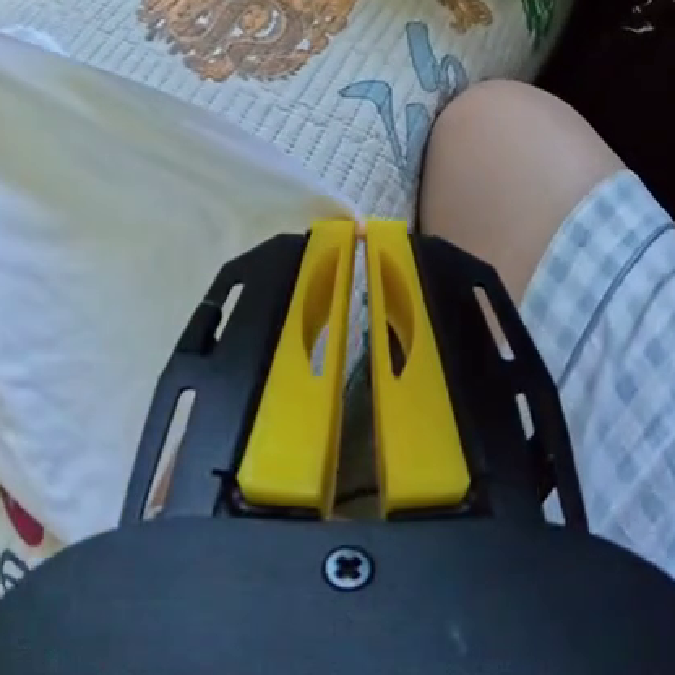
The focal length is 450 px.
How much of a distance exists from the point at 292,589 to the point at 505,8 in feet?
1.522

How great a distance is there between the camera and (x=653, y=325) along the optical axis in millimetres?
183

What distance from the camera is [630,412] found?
18.2 centimetres

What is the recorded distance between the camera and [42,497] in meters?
0.231

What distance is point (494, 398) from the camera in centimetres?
7.8

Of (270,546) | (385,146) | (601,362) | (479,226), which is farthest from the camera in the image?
(385,146)

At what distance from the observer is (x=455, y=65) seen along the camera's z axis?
30.2cm

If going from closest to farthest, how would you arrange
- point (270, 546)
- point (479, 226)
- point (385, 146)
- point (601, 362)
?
point (270, 546)
point (601, 362)
point (479, 226)
point (385, 146)

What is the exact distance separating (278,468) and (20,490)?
0.809ft

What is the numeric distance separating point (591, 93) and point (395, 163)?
0.921ft

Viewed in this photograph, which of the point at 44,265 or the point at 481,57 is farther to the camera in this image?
the point at 481,57

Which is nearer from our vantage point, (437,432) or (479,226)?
(437,432)

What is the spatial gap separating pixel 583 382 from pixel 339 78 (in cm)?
24.8

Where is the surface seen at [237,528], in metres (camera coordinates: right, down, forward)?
(-0.013, 0.026, 0.060)

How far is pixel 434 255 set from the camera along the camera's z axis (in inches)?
4.09

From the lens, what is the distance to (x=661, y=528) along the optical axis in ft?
0.544

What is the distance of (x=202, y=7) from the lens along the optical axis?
0.915ft

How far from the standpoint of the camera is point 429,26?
0.302 metres

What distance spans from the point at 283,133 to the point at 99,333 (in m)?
0.169

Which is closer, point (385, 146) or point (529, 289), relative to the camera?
point (529, 289)

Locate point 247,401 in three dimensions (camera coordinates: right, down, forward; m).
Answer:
(-0.015, 0.011, 0.079)

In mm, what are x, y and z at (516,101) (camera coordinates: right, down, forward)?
(115, -145, 247)
